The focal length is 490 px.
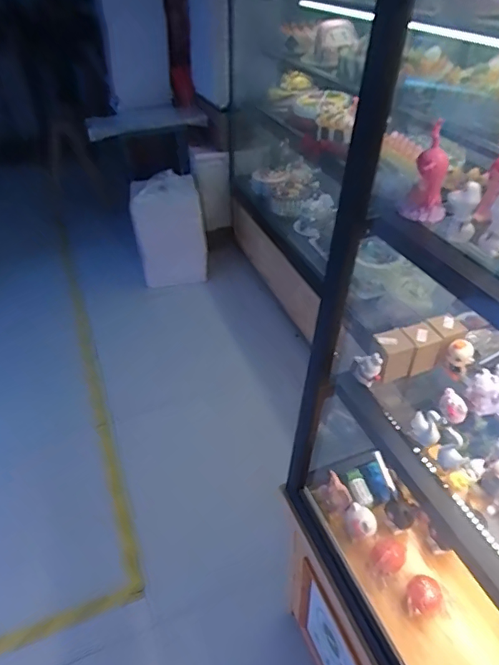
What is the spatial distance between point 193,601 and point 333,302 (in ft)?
3.636

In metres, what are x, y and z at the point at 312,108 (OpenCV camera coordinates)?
(0.279, -0.997, 2.184)

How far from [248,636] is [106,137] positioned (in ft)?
7.392

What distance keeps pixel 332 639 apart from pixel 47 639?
2.551ft

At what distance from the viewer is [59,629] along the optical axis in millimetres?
1320

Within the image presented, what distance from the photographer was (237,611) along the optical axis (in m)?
1.433

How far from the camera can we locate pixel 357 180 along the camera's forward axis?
24.58 inches

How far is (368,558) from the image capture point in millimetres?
886

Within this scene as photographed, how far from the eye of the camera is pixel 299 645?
4.556ft

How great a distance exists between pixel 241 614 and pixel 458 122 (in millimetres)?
1518

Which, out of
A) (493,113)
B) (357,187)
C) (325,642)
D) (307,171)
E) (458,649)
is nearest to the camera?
(357,187)

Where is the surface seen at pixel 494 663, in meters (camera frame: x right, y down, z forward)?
(0.394, 0.531, 0.786)

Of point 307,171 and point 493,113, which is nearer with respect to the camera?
point 493,113

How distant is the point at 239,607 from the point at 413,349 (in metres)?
1.047

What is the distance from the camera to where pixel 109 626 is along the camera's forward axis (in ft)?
4.466

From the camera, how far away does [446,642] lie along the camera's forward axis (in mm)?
805

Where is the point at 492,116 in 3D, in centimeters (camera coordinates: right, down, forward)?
(63.1, -55.9, 127.2)

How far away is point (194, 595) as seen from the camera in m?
1.448

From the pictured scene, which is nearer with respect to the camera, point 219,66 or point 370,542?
point 370,542

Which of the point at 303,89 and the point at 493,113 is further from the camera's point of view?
the point at 303,89

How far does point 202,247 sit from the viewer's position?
286.8 centimetres

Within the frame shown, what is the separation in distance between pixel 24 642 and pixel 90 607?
176 mm

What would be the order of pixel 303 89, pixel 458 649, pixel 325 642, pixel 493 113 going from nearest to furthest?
pixel 458 649
pixel 325 642
pixel 493 113
pixel 303 89
